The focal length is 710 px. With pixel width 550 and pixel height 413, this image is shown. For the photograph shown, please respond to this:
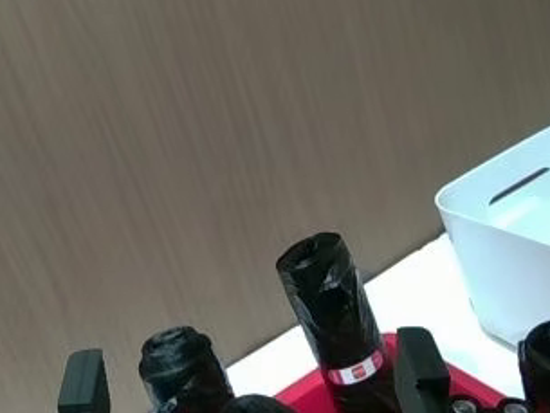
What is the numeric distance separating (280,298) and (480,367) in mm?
179

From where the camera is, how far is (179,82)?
1.801 feet

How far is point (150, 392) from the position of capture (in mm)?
375

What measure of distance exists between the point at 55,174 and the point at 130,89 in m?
0.085

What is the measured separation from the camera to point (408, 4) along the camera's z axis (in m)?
0.644

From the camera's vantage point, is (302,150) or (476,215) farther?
(302,150)

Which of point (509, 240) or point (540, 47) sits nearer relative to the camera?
point (509, 240)

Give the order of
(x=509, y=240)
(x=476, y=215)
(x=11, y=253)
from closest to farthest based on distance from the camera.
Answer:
(x=509, y=240)
(x=11, y=253)
(x=476, y=215)

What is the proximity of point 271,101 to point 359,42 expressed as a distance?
0.335ft

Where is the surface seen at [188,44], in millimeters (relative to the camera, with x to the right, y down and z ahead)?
(-68, -127, 546)

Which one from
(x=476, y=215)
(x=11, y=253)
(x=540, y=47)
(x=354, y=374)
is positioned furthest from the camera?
(x=540, y=47)

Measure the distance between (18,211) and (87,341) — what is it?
0.119 metres

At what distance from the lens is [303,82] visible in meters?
0.607

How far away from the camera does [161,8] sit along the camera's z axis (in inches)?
20.78

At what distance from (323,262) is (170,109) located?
0.209 meters

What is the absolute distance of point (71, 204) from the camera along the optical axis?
52.6cm

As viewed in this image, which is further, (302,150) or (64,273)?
(302,150)

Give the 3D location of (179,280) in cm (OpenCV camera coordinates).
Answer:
(-7.9, 5.9, 58.8)

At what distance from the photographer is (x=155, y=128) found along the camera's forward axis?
1.798ft

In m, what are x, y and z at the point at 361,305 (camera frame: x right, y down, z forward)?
(0.049, 0.056, 0.421)

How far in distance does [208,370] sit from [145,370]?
3.3 centimetres

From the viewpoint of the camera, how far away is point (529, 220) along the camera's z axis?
597 mm

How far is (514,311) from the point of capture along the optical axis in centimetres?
51.7
